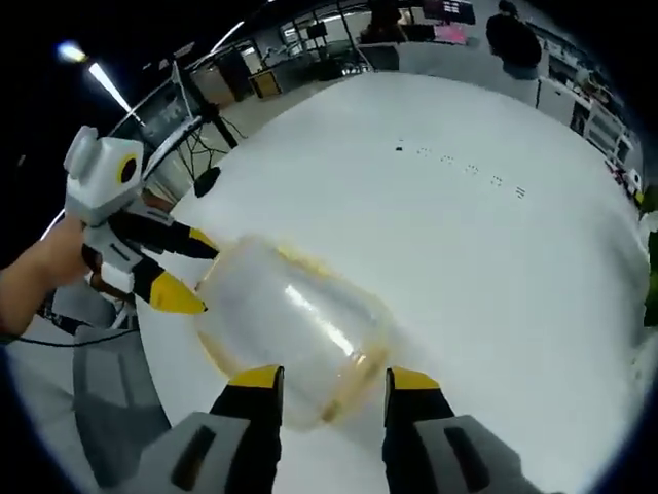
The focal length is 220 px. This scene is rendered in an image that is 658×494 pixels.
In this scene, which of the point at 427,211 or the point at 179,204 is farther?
the point at 179,204

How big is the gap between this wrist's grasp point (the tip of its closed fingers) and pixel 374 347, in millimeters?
75

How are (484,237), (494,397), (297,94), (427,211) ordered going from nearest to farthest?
(494,397)
(484,237)
(427,211)
(297,94)

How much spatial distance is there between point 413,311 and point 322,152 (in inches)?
12.99

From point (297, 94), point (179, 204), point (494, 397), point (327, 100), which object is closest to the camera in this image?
point (494, 397)

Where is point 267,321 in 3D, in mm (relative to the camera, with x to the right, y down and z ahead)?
(-73, 68, 238)

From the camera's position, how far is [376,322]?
0.666ft

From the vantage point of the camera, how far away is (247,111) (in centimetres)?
335.5

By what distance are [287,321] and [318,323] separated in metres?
0.037

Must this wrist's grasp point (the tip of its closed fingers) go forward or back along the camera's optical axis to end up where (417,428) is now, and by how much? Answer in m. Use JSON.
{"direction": "back", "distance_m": 0.075}

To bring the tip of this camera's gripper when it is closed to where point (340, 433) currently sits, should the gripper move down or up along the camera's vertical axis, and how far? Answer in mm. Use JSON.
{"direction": "down", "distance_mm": 105}

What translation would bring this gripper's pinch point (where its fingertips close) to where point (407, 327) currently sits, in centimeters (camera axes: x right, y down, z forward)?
(6.2, 0.6, 6.4)

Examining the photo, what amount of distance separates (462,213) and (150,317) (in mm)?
563

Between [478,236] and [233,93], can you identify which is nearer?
[478,236]

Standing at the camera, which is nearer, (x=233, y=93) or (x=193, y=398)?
(x=193, y=398)

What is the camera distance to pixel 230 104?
12.532 ft

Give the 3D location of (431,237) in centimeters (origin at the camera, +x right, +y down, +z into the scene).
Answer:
(11.6, -3.0, 22.9)

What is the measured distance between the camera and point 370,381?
0.177 metres

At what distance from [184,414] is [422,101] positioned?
0.809 metres

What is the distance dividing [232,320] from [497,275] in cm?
31.9

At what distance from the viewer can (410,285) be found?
0.210 meters

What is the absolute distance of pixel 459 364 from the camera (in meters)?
0.158

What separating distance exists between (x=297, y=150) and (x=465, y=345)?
44.5 centimetres

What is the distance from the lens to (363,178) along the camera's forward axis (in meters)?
0.307

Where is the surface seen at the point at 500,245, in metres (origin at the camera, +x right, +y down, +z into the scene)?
(0.197, -0.020, 0.195)

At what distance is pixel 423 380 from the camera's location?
86 mm

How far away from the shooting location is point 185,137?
486 mm
